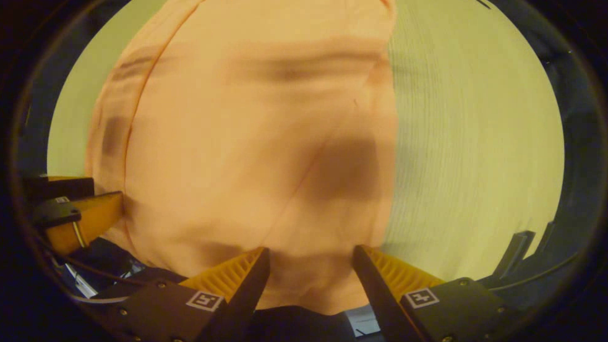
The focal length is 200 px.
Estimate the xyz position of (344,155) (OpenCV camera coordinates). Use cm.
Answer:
(2.5, -1.1, 12.2)

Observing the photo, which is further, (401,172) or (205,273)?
(401,172)

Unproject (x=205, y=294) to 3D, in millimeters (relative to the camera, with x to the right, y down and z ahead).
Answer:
(-47, 66, 67)

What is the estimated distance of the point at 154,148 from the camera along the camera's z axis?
12.6 cm

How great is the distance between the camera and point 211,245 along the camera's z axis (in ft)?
0.419

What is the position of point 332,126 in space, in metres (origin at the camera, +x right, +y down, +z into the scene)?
(0.018, -0.032, 0.122)

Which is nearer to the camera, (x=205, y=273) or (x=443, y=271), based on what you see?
(x=205, y=273)

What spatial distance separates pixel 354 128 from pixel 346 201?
0.176 feet

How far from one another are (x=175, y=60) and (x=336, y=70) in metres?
0.141

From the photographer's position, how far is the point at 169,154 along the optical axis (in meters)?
0.125

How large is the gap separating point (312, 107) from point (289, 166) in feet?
0.149

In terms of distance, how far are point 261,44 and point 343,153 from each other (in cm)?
11.3

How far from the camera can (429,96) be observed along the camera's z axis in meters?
0.121

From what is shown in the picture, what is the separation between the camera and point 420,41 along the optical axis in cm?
11.9

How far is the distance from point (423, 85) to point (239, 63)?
143 mm

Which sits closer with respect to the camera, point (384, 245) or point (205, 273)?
point (205, 273)

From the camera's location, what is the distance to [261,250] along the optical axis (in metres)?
0.123

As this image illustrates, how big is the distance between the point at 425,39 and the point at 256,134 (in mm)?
181

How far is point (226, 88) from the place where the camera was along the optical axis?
123mm

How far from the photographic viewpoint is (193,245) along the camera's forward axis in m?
0.128

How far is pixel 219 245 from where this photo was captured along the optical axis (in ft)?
0.419
